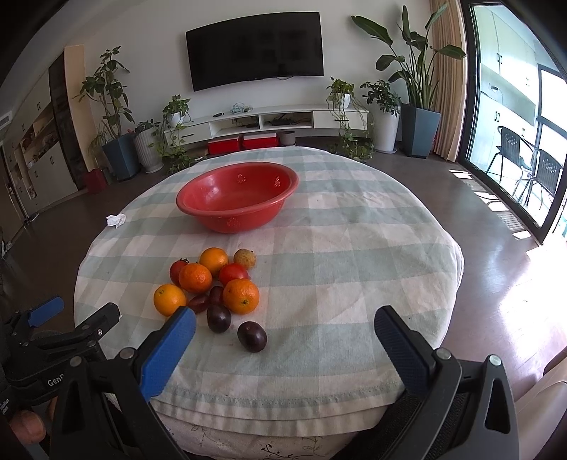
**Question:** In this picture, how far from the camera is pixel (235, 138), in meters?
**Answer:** 2.02 metres.

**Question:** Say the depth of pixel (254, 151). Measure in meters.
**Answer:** 0.62 metres.

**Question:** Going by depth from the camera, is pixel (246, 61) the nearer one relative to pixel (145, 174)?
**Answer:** Yes.

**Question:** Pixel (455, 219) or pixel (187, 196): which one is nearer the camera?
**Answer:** Pixel (187, 196).

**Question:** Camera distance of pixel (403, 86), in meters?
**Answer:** 1.61 metres.

